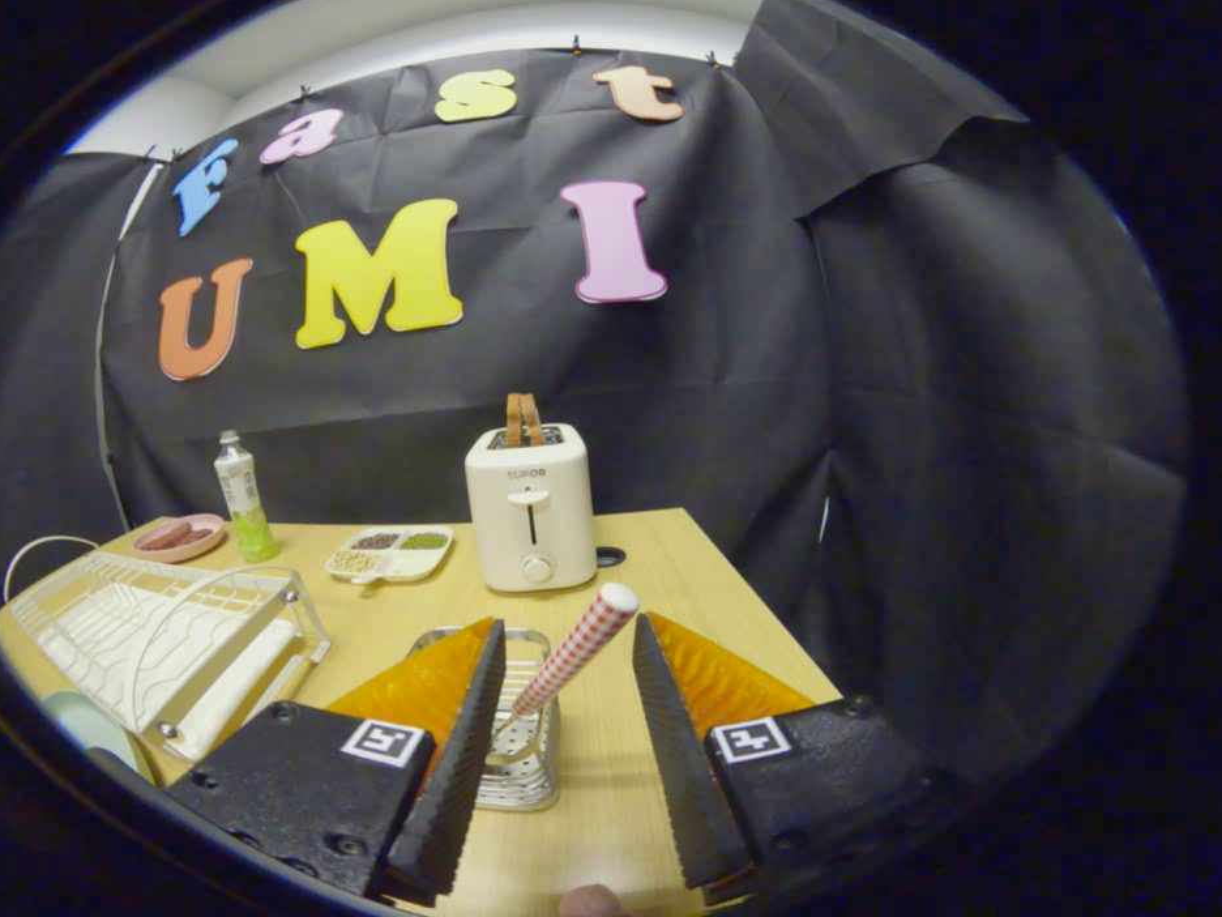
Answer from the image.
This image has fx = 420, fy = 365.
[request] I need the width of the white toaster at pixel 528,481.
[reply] Approximately 11.7cm.
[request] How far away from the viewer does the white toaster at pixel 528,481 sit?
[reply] 38.4cm or so.
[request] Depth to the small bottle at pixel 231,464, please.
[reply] I'd say 44.8cm.
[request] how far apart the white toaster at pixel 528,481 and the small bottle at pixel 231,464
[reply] approx 44.5cm
